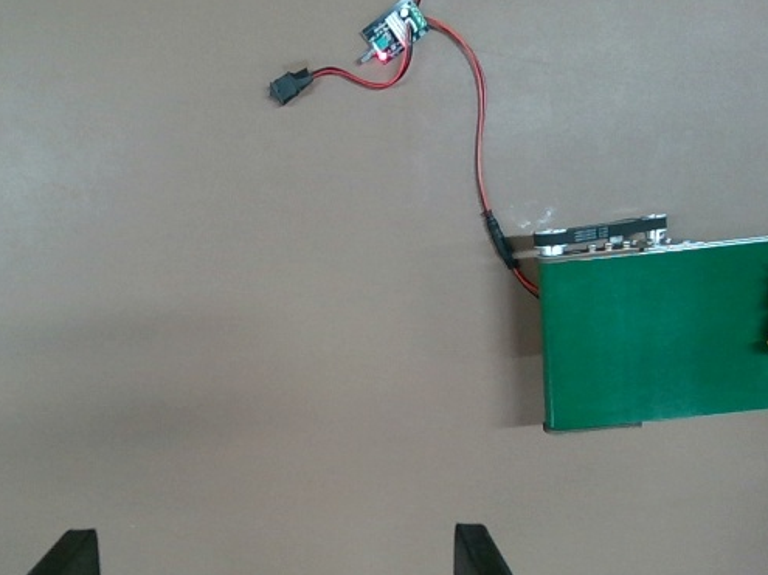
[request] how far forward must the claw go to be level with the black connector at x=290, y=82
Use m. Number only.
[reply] 0.384
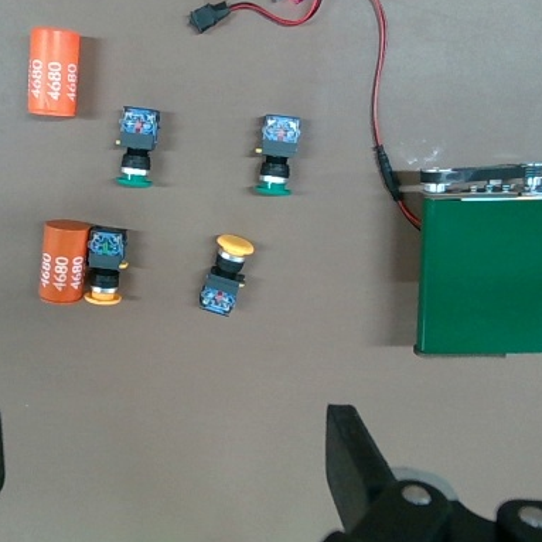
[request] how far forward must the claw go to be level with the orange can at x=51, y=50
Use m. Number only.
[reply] 0.365
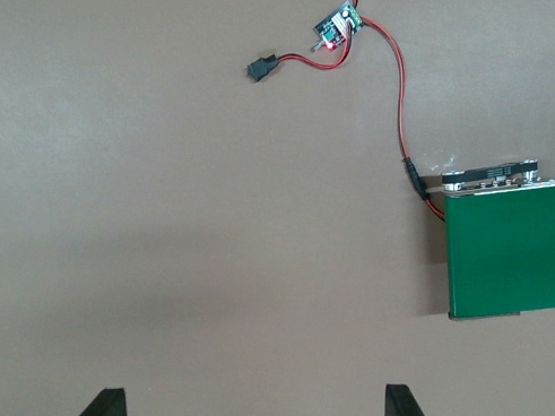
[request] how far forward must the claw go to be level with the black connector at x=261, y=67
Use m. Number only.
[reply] 0.383
